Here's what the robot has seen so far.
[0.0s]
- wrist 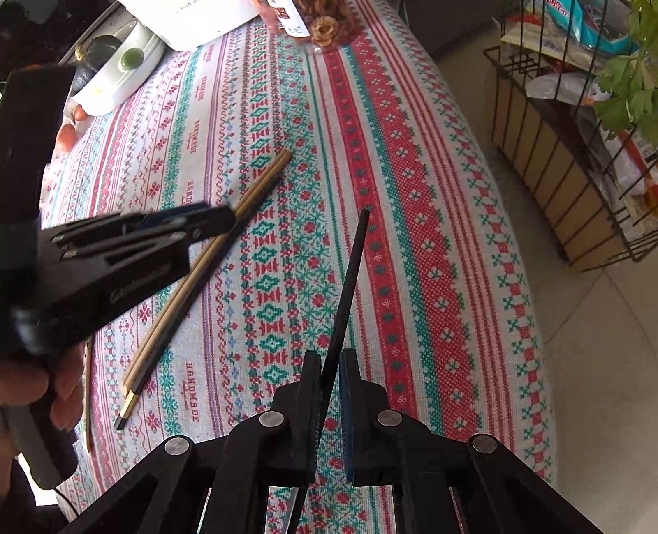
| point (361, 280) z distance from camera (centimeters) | 15.7 |
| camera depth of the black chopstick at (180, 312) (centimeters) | 19.4 |
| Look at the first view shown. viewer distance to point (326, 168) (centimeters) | 18.1 |
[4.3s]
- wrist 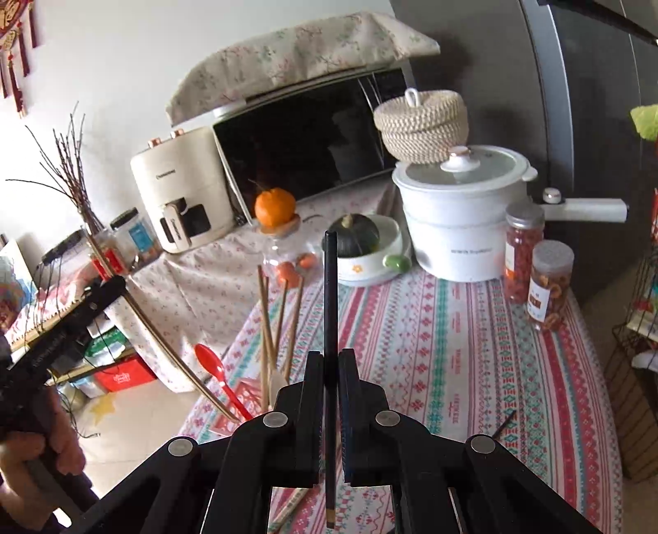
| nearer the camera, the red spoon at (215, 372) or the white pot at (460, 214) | red spoon |
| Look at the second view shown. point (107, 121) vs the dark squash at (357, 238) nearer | dark squash at (357, 238) |
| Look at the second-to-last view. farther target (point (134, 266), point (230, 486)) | point (134, 266) |
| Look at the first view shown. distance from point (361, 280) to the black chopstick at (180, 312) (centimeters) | 13.2 |
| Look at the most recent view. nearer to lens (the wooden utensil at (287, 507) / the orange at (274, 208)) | wooden utensil |
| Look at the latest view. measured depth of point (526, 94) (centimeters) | 45.1 |
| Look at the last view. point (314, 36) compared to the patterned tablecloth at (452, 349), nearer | patterned tablecloth at (452, 349) |
